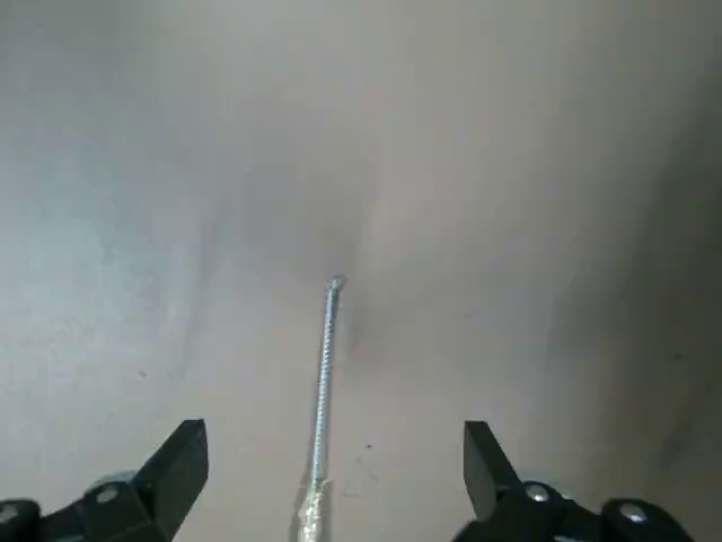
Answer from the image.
depth to the brush seen at (324, 374): 20.8 centimeters
distance camera to point (643, 475): 21.3 centimeters
point (534, 368) camera range: 20.6 centimeters
